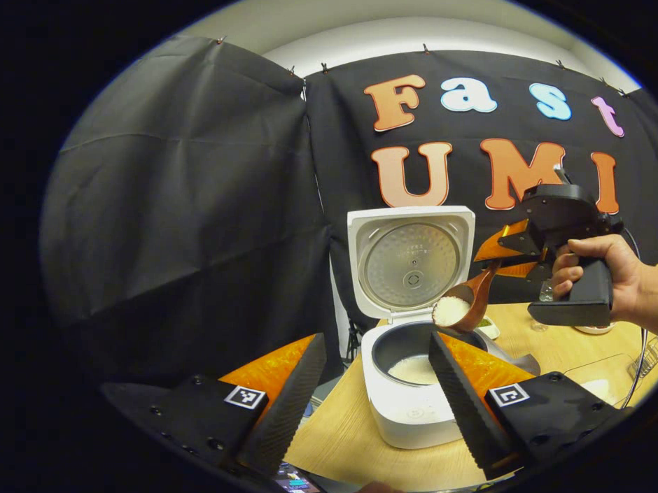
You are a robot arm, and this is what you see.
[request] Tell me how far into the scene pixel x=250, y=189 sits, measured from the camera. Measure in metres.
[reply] 0.702 metres.
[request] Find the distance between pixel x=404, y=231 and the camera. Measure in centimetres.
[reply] 37.5 centimetres.
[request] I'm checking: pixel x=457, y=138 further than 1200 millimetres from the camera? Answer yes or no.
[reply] No.
